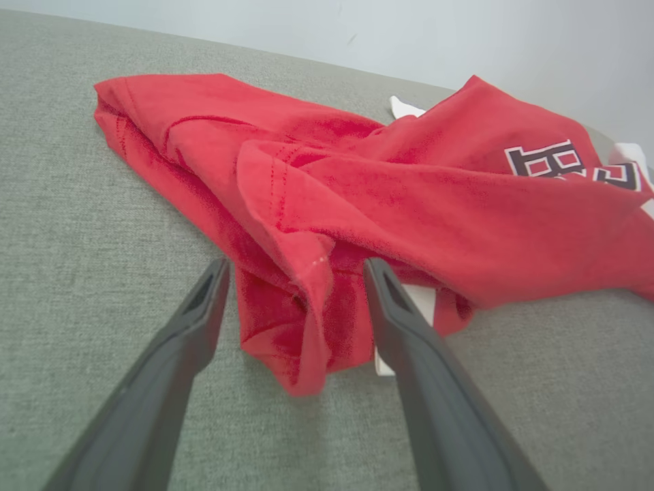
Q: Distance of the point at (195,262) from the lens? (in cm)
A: 14.3
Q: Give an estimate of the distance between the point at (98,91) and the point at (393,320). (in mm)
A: 198
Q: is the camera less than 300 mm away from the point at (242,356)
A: Yes.
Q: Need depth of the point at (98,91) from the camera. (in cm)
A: 17.1
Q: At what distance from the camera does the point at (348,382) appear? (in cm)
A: 13.4
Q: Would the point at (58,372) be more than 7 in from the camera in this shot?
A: No.
